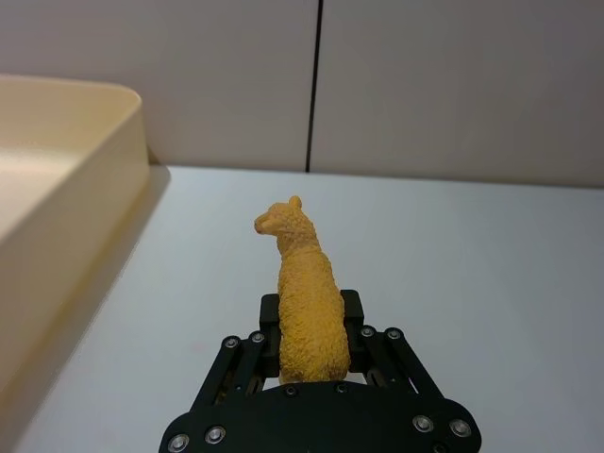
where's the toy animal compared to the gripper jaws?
it's in between the two gripper jaws.
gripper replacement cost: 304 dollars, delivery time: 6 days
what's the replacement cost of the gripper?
the replacement cost is 304 dollars.
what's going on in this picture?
a black gripper is holding a yellow-orange woolly animal figure over a white surface, with a cream-colored bin off to the left.
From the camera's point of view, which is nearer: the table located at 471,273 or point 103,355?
Point 103,355 is nearer the lens.
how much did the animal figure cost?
can't tell from the photo.
